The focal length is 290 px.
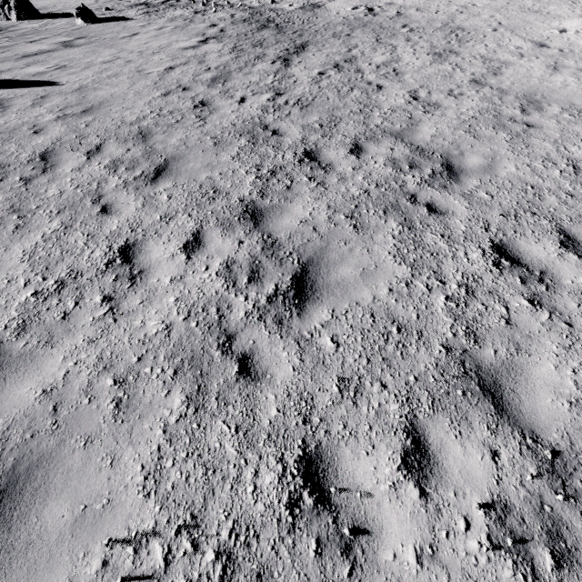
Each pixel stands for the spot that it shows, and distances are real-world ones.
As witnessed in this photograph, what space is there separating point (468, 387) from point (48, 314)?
5.40 meters

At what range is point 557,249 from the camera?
4371mm

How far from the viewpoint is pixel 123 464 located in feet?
9.61

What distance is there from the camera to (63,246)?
4730 mm

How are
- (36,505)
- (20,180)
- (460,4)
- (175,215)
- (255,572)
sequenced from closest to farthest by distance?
(255,572) < (36,505) < (175,215) < (20,180) < (460,4)

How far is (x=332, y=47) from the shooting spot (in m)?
11.4

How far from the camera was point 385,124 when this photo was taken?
23.2 ft

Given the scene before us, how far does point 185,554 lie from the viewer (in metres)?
2.53

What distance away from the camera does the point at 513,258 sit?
4.32 meters

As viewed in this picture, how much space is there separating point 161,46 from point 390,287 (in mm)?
14581

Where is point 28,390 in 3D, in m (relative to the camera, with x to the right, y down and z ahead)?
(-3.01, 1.14, 3.34)

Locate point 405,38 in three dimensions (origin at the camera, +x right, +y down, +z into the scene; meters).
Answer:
(4.57, -10.09, 11.64)

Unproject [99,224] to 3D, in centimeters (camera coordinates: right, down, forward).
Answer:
(-331, -116, 504)

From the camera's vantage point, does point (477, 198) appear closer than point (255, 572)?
No

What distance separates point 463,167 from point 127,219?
641 cm

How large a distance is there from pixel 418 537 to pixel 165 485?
2.37m

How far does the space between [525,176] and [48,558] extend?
8.45m

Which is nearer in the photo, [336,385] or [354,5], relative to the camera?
[336,385]

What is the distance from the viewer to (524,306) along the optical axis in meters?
3.84

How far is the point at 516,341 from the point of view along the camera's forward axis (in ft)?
11.7

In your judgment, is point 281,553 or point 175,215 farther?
point 175,215

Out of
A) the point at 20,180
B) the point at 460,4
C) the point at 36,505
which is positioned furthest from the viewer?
the point at 460,4

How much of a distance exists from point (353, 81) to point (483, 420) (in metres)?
9.82
